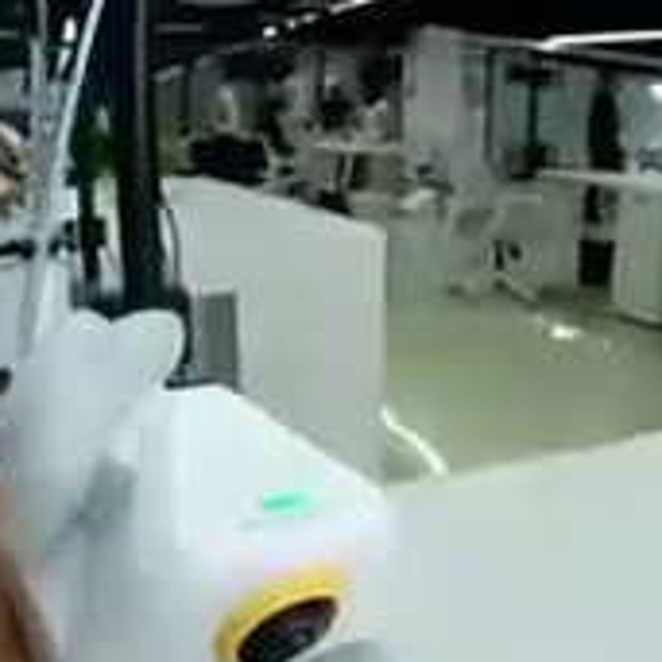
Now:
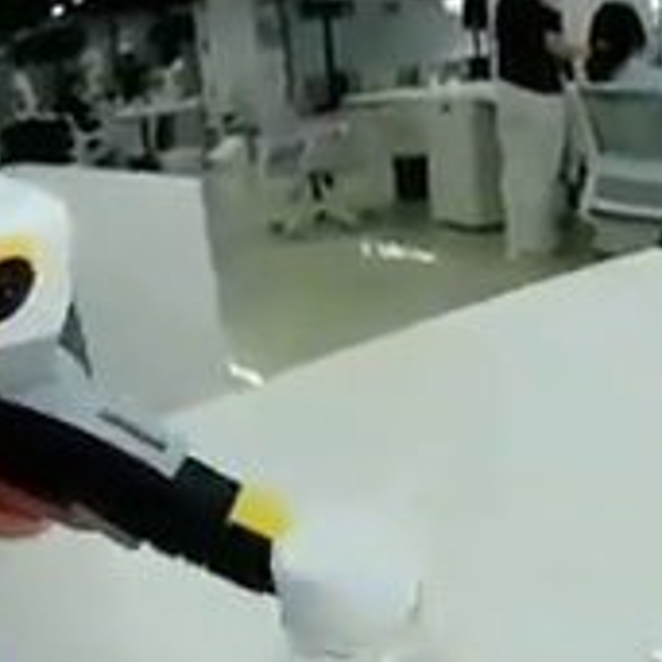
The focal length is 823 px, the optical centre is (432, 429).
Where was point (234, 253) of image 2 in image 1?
[408, 308]
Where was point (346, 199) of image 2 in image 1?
[527, 272]
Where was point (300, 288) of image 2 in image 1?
[469, 358]
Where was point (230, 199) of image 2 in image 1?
[413, 250]
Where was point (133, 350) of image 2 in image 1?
[286, 391]
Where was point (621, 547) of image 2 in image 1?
out of view
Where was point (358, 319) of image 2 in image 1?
[519, 399]
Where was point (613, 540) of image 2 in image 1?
out of view
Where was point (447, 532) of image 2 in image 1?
out of view
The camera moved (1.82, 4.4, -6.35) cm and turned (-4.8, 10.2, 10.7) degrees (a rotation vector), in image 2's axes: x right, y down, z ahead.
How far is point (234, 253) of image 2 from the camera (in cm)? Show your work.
Same point in image 1: (408, 308)
Lens distortion: too large to triangulate
Depth by eye ≈ 441.0 cm
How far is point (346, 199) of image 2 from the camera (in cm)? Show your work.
Same point in image 1: (527, 272)
Lens distortion: too large to triangulate
Depth by eye ≈ 483.5 cm
